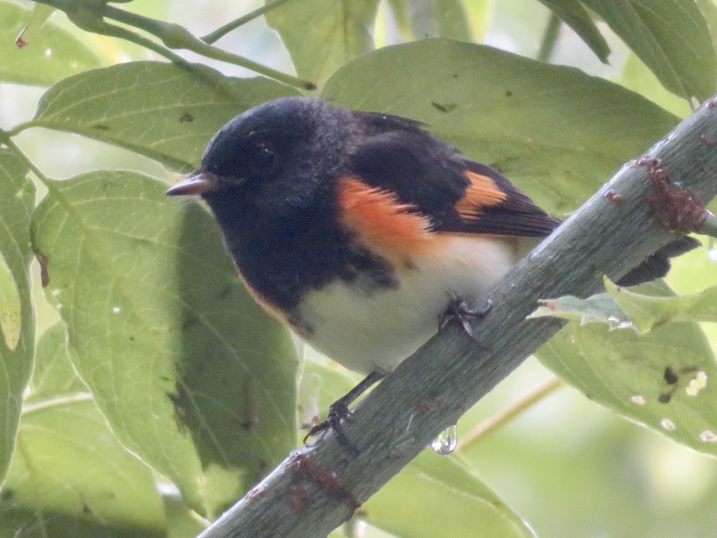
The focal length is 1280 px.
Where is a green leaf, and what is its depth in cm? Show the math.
Pixel: (508, 114)
Edge pixels: (342, 68), (646, 148)
Size in pixels = √((646 - 342)² + (148 - 68)²) = 314 px
True size ≈ 6.1 cm
Distance = focal length · true size / size in pixels = 1280 · 6.1 / 314 = 24.9 cm
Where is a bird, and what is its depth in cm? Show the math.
Pixel: (367, 229)
Edge pixels: (173, 186), (664, 272)
Size in pixels = √((664 - 173)² + (272 - 186)²) = 498 px
True size ≈ 10.4 cm
Distance = focal length · true size / size in pixels = 1280 · 10.4 / 498 = 26.7 cm
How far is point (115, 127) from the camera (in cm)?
24.1
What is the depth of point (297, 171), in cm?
27.7
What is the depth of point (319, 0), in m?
0.27
